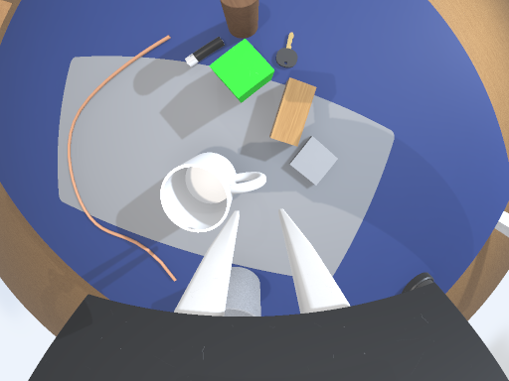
Approach-axis distance from fingertips to the block located at column 292, row 111, please.
Answer:
Close to 3.2 inches.
Quick one: gripper-relative move to the block located at column 243, row 69, all three components?
Answer:
0.6 inches left, 5.0 inches up and 2.3 inches forward, relative to the hand.
How far would my fingertips travel in a straight line to get to the mug located at column 204, row 191?
Answer:
It's 4.8 inches.
Describe the move, relative to the hand, that would put the fingertips at the cylinder located at column 241, row 17.
Answer:
0.7 inches left, 7.3 inches up and 1.9 inches forward in the gripper frame.
